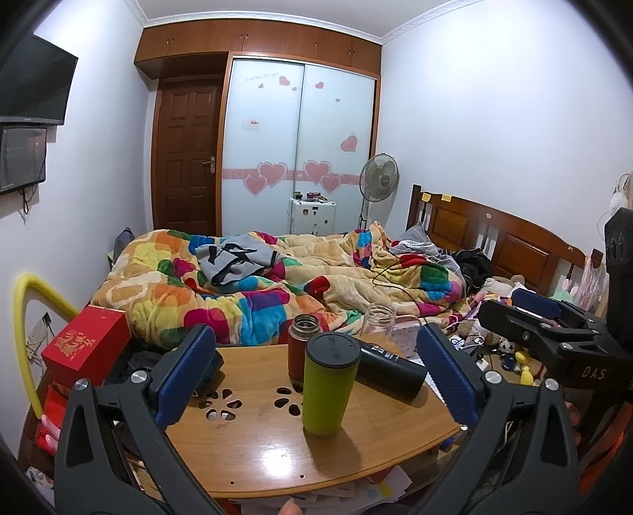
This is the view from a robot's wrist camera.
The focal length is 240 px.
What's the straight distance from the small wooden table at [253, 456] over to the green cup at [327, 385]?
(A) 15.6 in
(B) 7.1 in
B

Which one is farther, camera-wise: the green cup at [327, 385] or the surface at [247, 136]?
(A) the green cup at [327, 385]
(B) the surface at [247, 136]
B

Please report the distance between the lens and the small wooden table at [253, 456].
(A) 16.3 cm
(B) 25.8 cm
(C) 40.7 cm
B

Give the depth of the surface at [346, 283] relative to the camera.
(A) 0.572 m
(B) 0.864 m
B

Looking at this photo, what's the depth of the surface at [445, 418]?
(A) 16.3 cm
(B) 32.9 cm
B

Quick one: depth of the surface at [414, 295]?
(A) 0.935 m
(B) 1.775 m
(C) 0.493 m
A

